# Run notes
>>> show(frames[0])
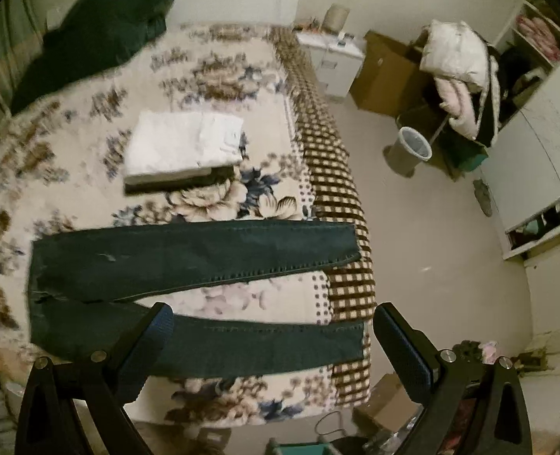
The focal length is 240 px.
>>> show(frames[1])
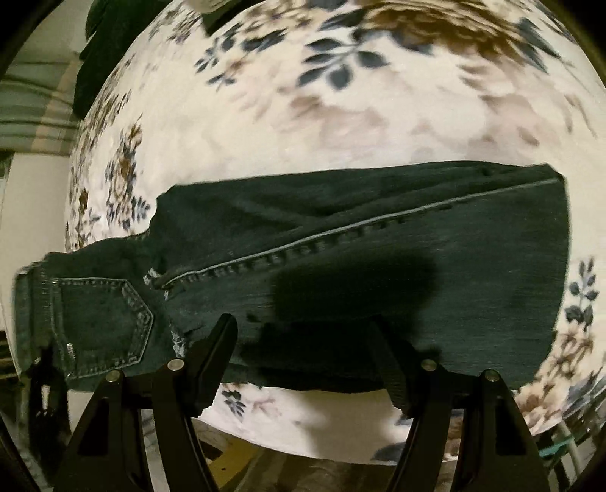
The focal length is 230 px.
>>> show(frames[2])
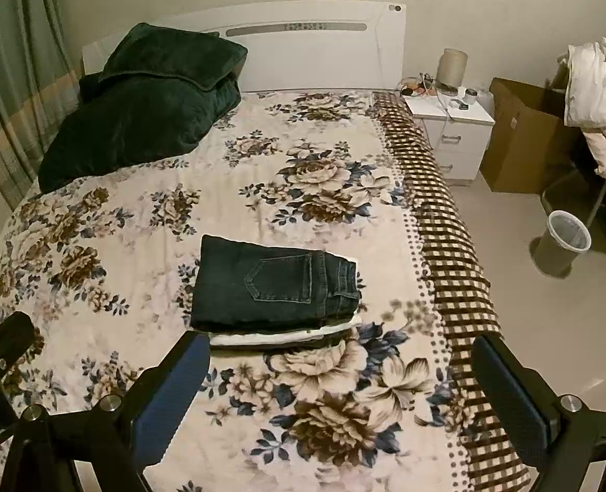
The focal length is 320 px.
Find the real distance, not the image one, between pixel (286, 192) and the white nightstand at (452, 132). Roughly 965 millimeters
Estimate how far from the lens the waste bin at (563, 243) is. Roughly 1041 millimeters
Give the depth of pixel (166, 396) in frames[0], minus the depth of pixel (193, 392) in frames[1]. 277 millimeters
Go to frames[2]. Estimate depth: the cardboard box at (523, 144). Roughly 1326 millimeters
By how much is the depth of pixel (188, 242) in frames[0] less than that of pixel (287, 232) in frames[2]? 347 millimeters
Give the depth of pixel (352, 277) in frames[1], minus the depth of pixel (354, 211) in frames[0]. -466 millimeters
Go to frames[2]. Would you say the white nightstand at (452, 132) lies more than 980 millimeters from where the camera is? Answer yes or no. Yes
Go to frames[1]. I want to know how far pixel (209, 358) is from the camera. Roughly 81 millimeters
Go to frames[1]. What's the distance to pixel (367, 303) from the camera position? Roughly 120 millimeters
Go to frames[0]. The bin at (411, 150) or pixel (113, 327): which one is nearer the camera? Pixel (113, 327)
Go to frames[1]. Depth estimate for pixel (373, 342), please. Roughly 98 millimeters
